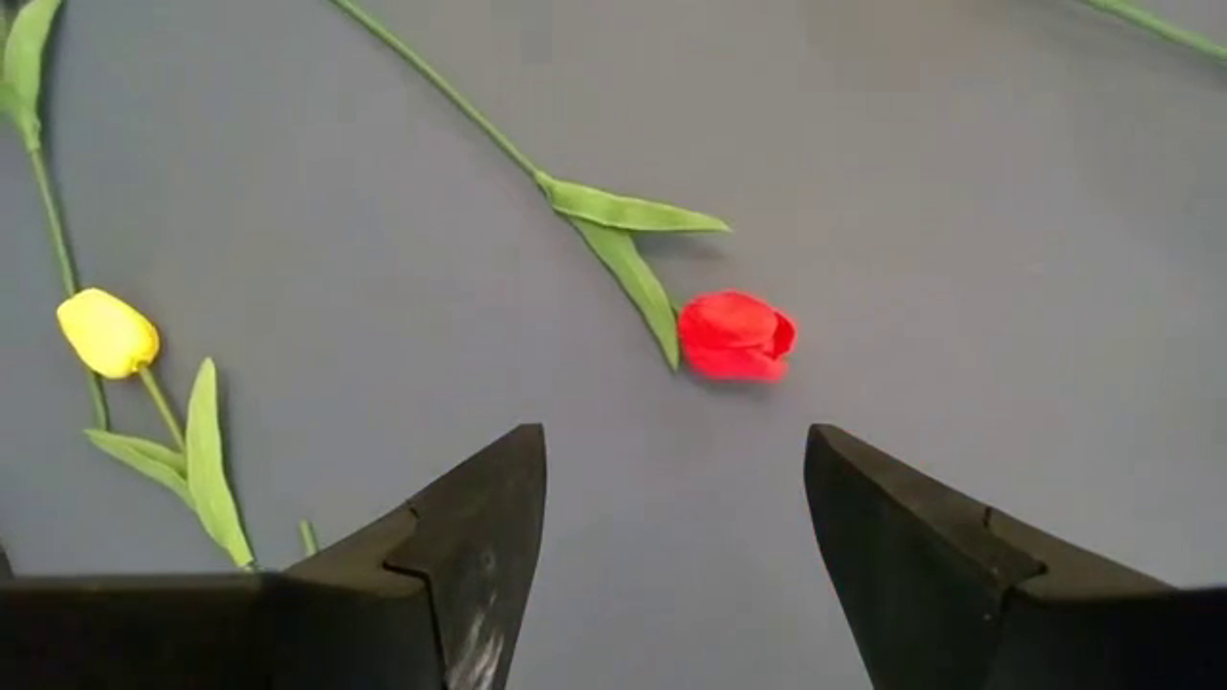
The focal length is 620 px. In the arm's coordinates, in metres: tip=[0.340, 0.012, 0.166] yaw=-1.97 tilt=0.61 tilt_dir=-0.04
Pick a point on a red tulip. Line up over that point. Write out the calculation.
Red tulip: pixel (739, 330)
Spot straight below the gripper: (737, 468)
Error right in the image ≈ 0.004 m
Error up in the image ≈ 0.052 m
Image right, in the arm's axes = (cos(yaw), sin(yaw)) = (cos(-1.97), sin(-1.97)) = (-0.389, -0.921)
Image up, in the arm's axes = (-sin(yaw), cos(yaw)) = (0.921, -0.389)
Move = error right × image right + error up × image up = 0.004 × (-0.389, -0.921) + 0.052 × (0.921, -0.389) = (0.046, -0.024) m
Target = tip + move = (0.340, 0.012) + (0.046, -0.024) = (0.386, -0.012) m
Distance to move = √(0.046² + (-0.024)²) = 0.052 m
Lined up before moving (within 0.02 m)? 0.052 ≥ 0.02, so no
